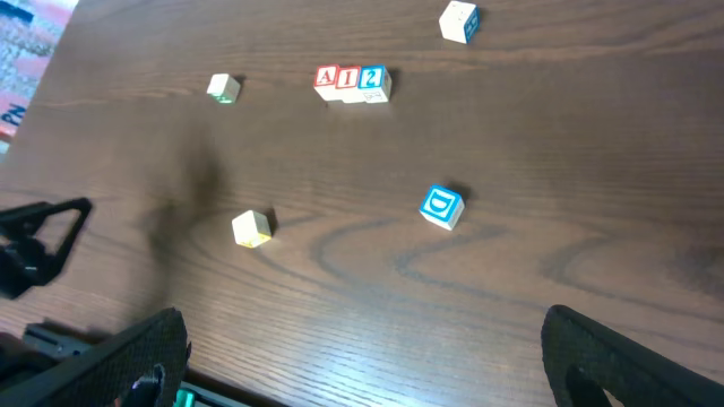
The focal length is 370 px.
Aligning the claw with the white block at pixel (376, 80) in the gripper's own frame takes 0.017 m right and 0.024 m up.
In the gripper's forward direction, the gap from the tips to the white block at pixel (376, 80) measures 0.359 m.
